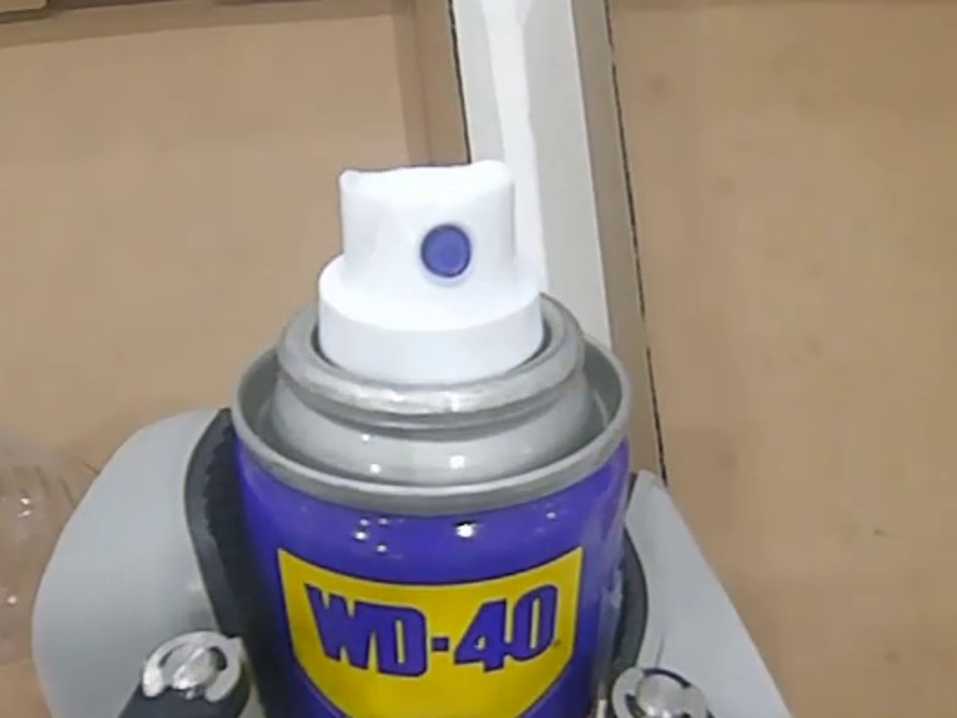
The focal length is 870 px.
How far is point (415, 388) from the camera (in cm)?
8.9
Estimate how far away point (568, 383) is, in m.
0.093
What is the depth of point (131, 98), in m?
0.306
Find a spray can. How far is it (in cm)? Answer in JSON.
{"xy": [425, 506], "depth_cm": 8.8}
